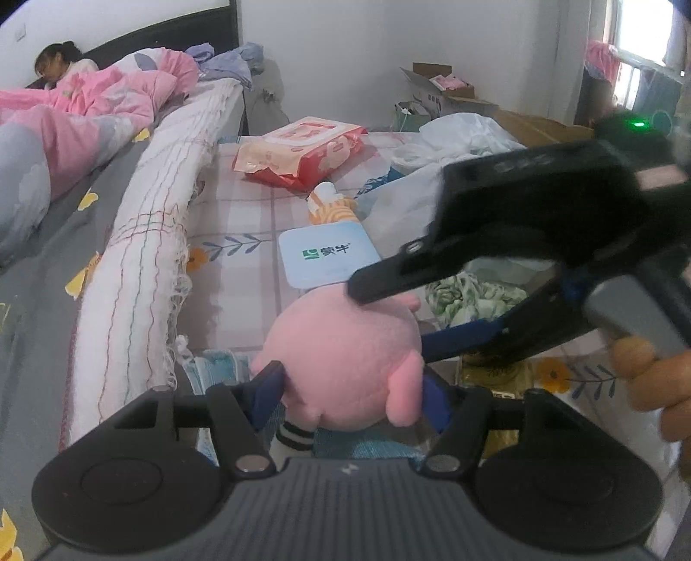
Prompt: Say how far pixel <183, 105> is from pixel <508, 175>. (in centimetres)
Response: 92.6

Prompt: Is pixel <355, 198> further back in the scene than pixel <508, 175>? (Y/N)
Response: Y.

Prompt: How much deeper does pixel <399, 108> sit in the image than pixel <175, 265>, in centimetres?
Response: 134.8

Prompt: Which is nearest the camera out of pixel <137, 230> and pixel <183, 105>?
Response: pixel <137, 230>

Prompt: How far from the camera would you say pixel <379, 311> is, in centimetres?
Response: 14.6

